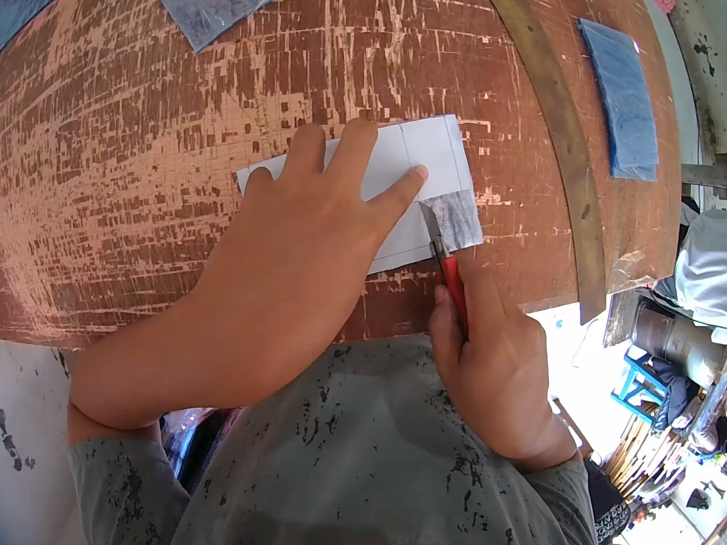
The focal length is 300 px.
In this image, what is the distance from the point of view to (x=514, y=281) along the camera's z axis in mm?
258

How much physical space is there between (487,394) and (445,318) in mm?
63

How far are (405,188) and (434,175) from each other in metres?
0.043

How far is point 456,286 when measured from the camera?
210 mm

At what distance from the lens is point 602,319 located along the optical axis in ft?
4.407

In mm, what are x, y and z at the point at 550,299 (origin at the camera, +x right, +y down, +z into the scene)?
(191, 29, 268)

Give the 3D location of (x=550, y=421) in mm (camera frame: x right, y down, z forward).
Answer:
(150, 121, 188)

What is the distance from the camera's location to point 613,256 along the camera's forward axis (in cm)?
26.3

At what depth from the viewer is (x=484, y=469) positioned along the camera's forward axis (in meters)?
0.206

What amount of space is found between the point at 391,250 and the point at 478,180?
9.2 cm

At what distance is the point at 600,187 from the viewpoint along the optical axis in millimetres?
236

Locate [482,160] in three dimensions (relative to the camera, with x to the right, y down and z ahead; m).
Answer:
(0.096, -0.091, 0.221)

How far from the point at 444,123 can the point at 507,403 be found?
20.4 centimetres

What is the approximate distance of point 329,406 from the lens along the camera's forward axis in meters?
0.266

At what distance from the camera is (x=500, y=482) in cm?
19.7

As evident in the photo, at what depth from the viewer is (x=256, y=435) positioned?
244mm
